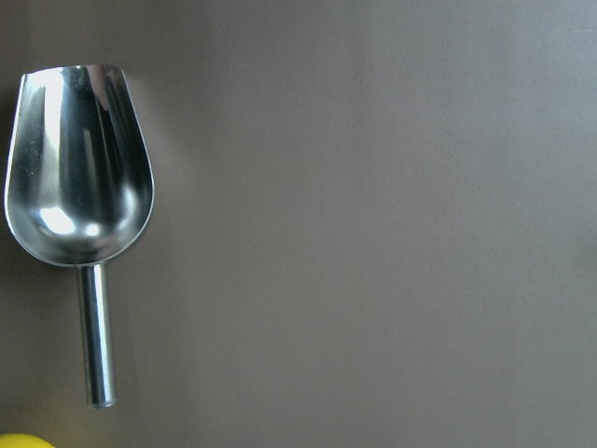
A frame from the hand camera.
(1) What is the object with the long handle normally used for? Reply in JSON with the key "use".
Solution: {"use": "scooping up and transferring dry goods such as flour, grain or ice"}
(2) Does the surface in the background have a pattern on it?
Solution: No, it looks plain and smooth, without any obvious pattern.
(3) How far does the camera sit from the spot at pixel <122, 141> in inches? Just the number.
Solution: 12.2
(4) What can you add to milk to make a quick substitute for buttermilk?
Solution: Lemon juice or vinegar
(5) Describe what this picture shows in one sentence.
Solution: A shiny metal scoop lies on a plain grey-brown surface, with the edge of something yellow and rounded showing in the bottom left corner.
